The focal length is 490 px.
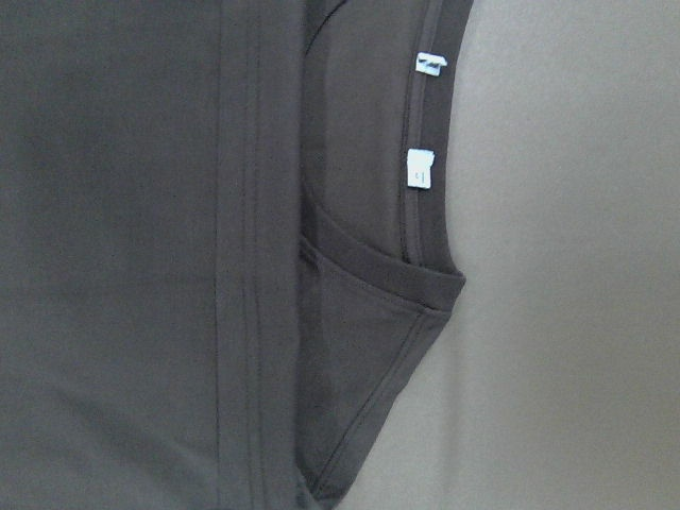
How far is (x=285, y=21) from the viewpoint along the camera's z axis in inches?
9.78

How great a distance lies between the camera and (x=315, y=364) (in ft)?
0.79

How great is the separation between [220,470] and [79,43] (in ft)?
0.74

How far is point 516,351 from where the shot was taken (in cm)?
24.6

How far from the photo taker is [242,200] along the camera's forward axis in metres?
0.24

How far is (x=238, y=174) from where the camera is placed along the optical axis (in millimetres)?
245

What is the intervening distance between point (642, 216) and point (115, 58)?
10.99 inches

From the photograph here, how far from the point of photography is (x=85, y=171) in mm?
245

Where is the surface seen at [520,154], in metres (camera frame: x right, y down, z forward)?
(0.091, -0.050, 0.251)

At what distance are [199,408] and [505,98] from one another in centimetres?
21.9

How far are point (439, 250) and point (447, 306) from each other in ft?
0.09

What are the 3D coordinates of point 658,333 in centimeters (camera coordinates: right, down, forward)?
(16.0, 4.0, 24.7)

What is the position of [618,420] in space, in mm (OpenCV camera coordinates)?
(139, 83, 245)

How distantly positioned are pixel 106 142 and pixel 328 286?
0.13m

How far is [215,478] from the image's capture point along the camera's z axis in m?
0.24

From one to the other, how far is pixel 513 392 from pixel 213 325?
0.502 ft

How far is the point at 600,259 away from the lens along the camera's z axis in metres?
0.25

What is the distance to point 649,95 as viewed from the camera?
0.25 m
